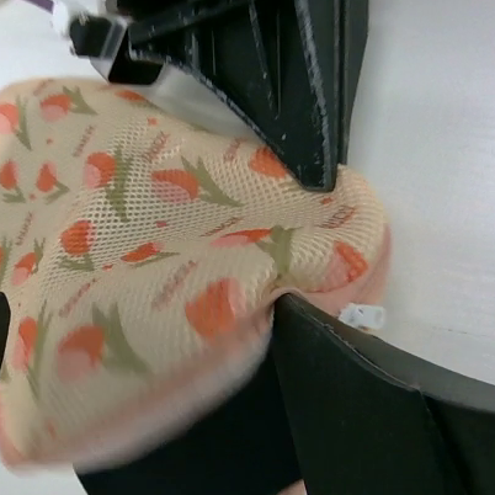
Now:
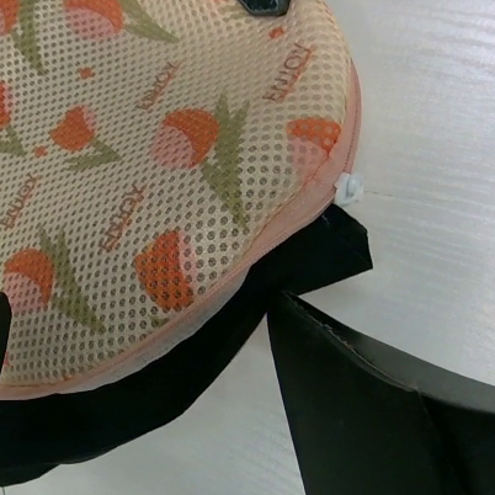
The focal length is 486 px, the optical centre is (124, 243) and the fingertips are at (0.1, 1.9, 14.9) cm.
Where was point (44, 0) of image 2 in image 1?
[136, 170]
